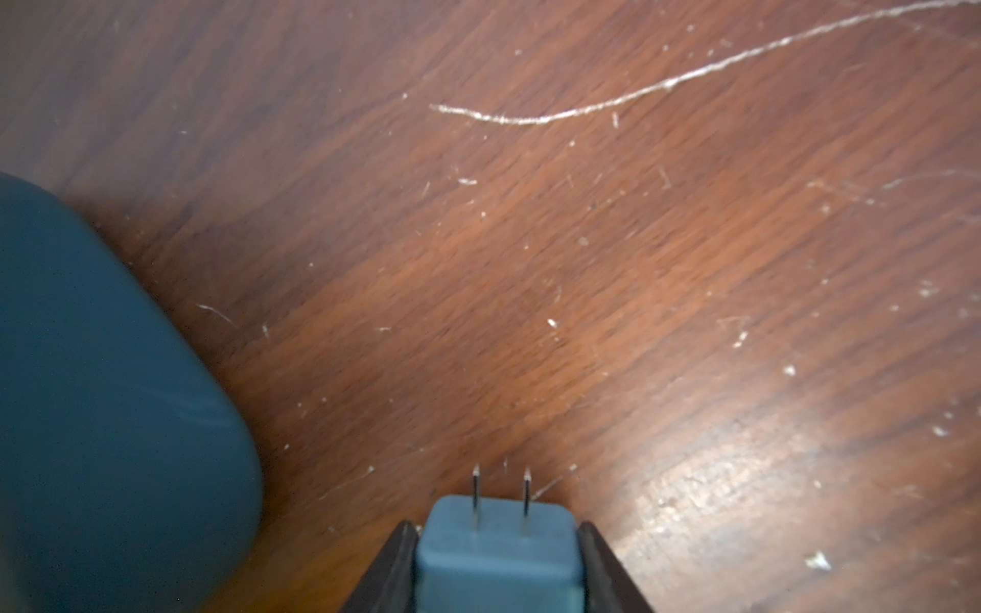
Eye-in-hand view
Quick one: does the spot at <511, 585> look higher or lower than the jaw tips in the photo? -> lower
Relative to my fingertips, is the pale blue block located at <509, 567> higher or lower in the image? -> lower
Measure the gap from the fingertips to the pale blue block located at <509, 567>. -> 2.5 centimetres
